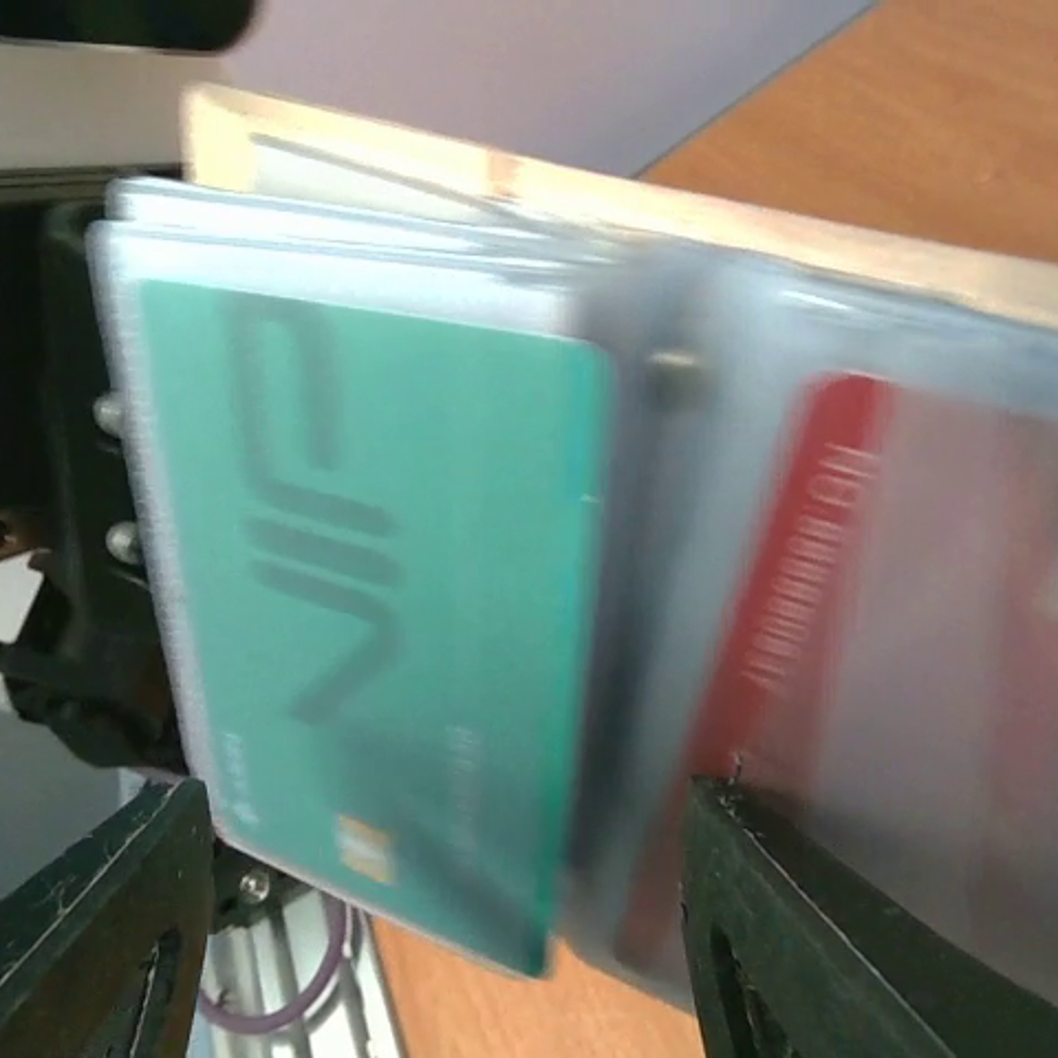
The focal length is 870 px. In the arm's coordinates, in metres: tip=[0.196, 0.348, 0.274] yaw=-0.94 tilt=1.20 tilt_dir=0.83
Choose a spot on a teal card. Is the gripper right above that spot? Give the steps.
Teal card: pixel (369, 486)
Where the gripper would land: (474, 850)
Error right in the picture ≈ 0.007 m (measured parallel to the ground, though from here the point appears left of the landing spot)
Error up in the picture ≈ 0.023 m
Picture right, in the arm's axes = (cos(yaw), sin(yaw)) = (cos(-0.94), sin(-0.94)) = (0.590, -0.808)
Picture up, in the arm's axes = (-sin(yaw), cos(yaw)) = (0.808, 0.590)
Move = error right * picture right + error up * picture up = 0.007 * (0.590, -0.808) + 0.023 * (0.808, 0.590) = (0.023, 0.008) m
Goal = tip + move = (0.196, 0.348) + (0.023, 0.008) = (0.219, 0.356) m
Distance to move = sqrt(0.023^2 + 0.008^2) = 0.024 m
Lined up (within 0.02 m)? 0.024 >= 0.02, so no
